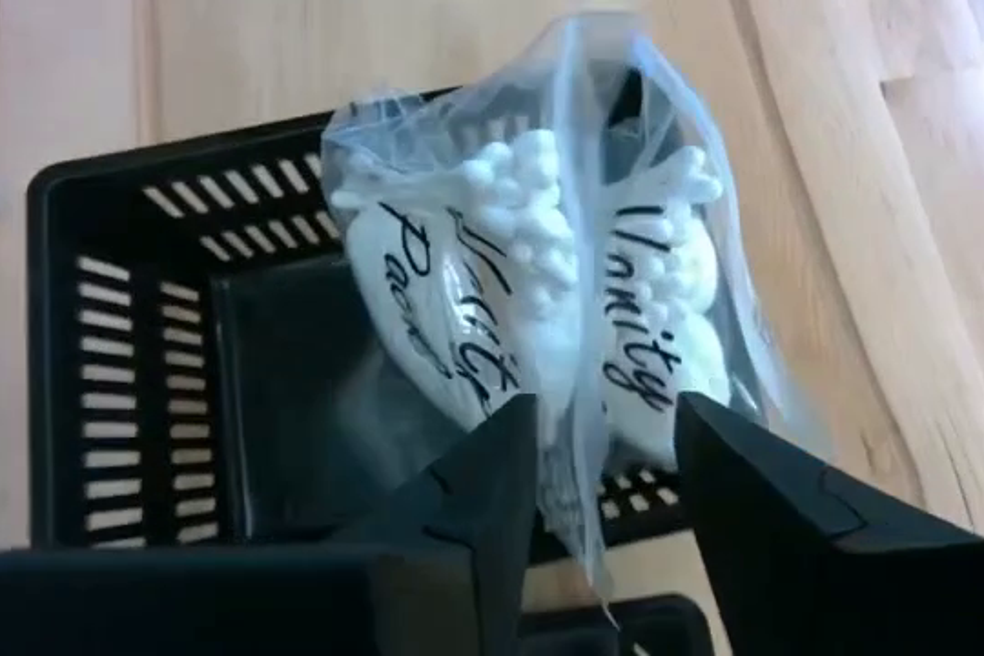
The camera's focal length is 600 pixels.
Left of the end effector or right of it, where's the black bin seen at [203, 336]?
(A) left
(B) right
Answer: (A)
what's the forward distance to the black bin from the fingertips along the tool axis
(A) 6.9 centimeters
(B) 4.7 centimeters
Answer: (A)
